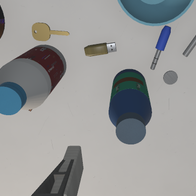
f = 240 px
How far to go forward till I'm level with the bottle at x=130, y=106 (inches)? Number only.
3.5
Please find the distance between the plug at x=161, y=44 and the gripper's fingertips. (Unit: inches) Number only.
7.6
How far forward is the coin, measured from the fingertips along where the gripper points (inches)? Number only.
7.8
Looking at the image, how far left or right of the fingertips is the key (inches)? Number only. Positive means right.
-4.8
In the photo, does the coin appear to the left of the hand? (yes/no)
No
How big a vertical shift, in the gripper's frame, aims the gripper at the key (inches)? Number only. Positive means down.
-2.1
